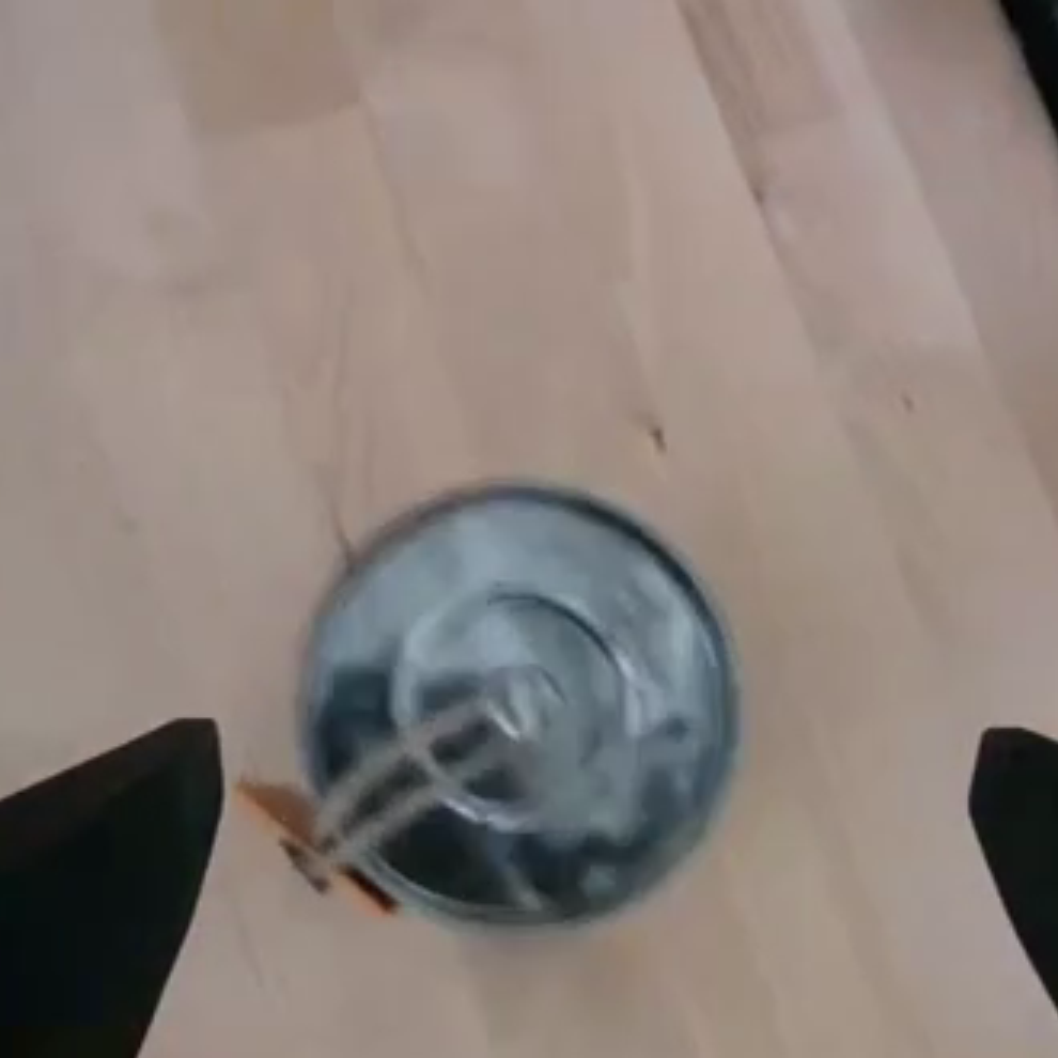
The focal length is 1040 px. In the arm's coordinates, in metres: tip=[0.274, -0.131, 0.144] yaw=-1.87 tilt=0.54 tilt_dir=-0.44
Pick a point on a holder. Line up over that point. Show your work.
Holder: pixel (520, 706)
Spot straight below the gripper: (527, 775)
Offset right in the image ≈ -0.002 m
Offset up in the image ≈ 0.012 m
Image right, in the arm's axes = (cos(yaw), sin(yaw)) = (cos(-1.87), sin(-1.87)) = (-0.295, -0.956)
Image up, in the arm's axes = (-sin(yaw), cos(yaw)) = (0.956, -0.295)
Move = offset right * image right + offset up * image up = -0.002 * (-0.295, -0.956) + 0.012 * (0.956, -0.295) = (0.012, -0.002) m
Target = tip + move = (0.274, -0.131) + (0.012, -0.002) = (0.286, -0.133) m
Distance to move = sqrt(0.012^2 + (-0.002)^2) = 0.012 m
Lined up to begin with (within 0.02 m)? 0.012 < 0.02, so yes
